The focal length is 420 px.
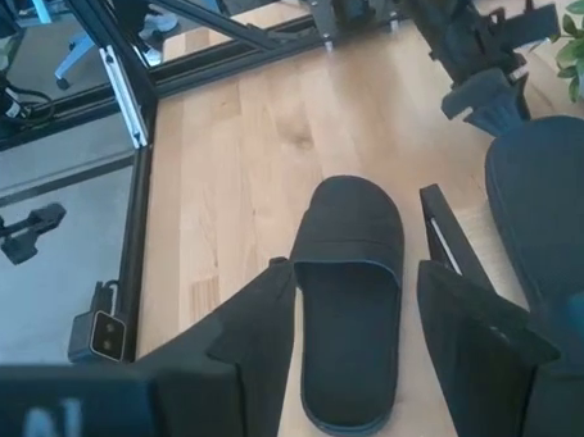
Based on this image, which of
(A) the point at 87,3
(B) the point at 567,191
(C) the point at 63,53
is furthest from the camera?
(C) the point at 63,53

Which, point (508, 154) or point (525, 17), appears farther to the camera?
point (525, 17)

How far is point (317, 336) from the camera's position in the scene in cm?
37.3

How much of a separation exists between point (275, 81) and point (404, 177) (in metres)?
0.290

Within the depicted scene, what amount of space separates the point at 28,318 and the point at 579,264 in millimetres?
1763

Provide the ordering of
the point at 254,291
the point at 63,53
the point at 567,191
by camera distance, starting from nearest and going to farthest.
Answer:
1. the point at 254,291
2. the point at 567,191
3. the point at 63,53

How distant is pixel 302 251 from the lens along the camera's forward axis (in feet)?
1.268

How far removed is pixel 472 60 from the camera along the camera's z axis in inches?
15.98

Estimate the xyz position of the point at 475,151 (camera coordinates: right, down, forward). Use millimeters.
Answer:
(213, -77, 467)

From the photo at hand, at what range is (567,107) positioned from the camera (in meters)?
0.464

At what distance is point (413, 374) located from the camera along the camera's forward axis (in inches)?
13.91

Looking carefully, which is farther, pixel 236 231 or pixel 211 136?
pixel 211 136

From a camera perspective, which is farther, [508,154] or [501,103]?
[501,103]

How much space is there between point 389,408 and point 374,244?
0.448 feet

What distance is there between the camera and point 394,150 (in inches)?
19.82

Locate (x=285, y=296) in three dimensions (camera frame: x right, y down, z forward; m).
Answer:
(-0.001, 0.016, 0.086)

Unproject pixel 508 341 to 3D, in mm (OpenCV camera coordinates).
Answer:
(34, 19, 63)

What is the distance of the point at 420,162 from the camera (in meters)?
0.481

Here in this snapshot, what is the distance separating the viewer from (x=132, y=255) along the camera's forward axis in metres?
0.518

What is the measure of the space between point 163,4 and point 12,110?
0.336 metres

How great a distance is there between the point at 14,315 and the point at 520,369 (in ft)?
6.134

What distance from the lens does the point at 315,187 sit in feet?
1.661

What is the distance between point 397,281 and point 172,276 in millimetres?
262
